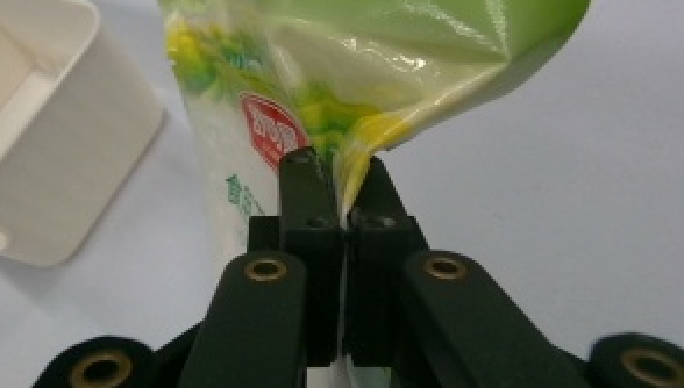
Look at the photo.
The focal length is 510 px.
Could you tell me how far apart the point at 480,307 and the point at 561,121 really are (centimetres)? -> roughly 22.1 centimetres
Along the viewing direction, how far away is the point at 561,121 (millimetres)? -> roughly 261 millimetres
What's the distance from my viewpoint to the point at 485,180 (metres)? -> roughly 0.258 metres
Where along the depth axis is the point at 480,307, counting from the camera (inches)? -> roughly 2.6 inches
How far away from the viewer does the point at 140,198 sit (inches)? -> roughly 12.1 inches
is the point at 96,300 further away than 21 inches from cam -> no
